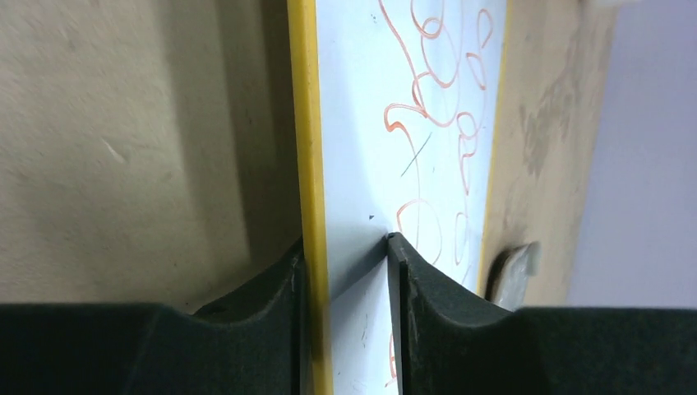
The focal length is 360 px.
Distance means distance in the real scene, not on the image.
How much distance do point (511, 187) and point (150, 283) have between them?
0.307 metres

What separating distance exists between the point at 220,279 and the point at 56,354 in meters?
0.106

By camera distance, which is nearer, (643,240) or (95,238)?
(95,238)

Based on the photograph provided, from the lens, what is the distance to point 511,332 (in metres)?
0.041

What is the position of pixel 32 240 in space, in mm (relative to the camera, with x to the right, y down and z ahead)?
(-84, 10, 91)

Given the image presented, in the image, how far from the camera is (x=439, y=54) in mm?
175

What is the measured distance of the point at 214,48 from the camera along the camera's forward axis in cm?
11.4

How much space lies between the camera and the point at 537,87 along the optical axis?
32.8 cm

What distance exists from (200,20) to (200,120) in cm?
3.0

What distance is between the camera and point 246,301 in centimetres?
7.8

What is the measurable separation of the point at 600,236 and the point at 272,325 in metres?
0.707

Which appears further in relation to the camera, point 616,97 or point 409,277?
point 616,97

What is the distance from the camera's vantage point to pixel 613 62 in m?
0.521

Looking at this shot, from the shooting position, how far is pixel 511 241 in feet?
1.198

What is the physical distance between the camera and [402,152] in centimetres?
16.2

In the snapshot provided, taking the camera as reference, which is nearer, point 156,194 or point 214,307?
point 214,307

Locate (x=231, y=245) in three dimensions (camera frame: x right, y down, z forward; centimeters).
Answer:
(-4.6, 1.6, 13.3)
